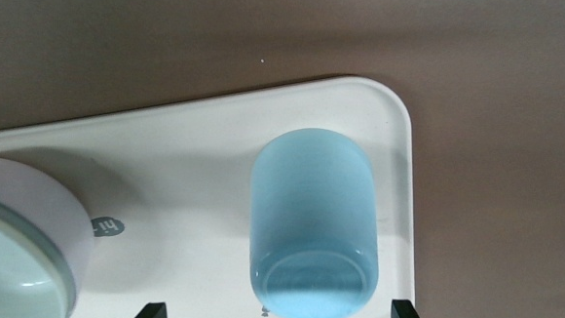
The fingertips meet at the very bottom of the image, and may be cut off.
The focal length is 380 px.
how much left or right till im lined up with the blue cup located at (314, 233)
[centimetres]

It's 1.4 centimetres right.

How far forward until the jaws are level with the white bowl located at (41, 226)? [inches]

1.3 inches from the fingertips.

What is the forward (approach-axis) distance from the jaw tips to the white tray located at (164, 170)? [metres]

Approx. 0.076 metres.

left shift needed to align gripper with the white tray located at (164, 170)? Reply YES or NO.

YES

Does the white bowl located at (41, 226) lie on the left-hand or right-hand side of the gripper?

Left, that's it.

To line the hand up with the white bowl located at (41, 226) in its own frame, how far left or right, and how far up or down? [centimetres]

Move the gripper 12.8 centimetres left and 2.7 centimetres up.

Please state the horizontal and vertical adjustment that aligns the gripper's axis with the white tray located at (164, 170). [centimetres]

Move 7.8 centimetres left and 5.3 centimetres up.

